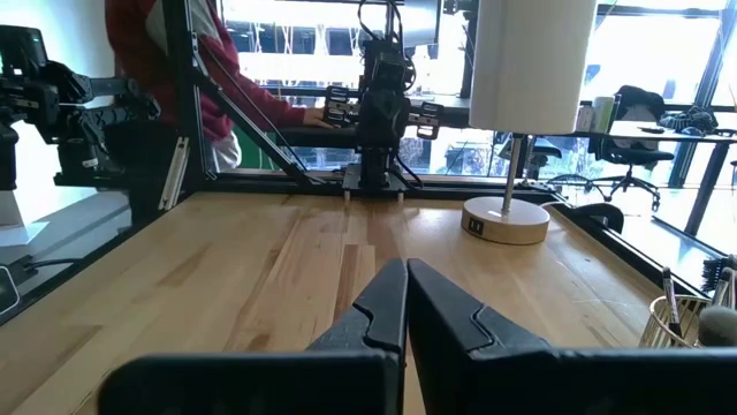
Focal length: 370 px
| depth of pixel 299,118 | 116 centimeters |
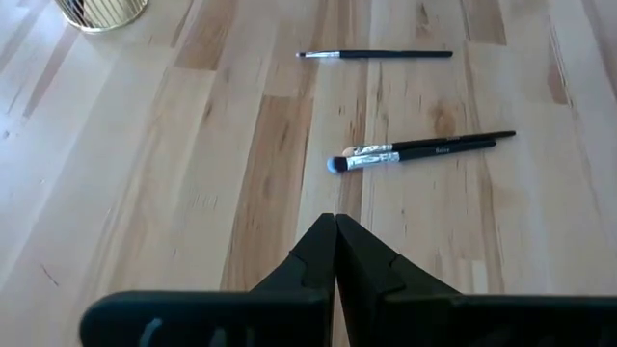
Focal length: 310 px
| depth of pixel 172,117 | 25 centimeters |
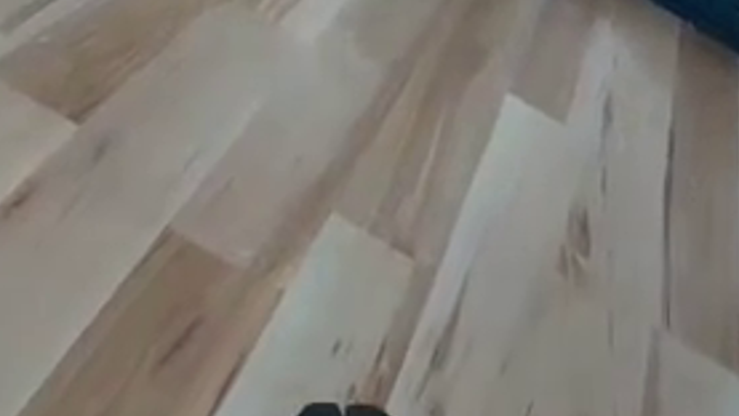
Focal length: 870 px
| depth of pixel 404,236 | 33 centimeters |
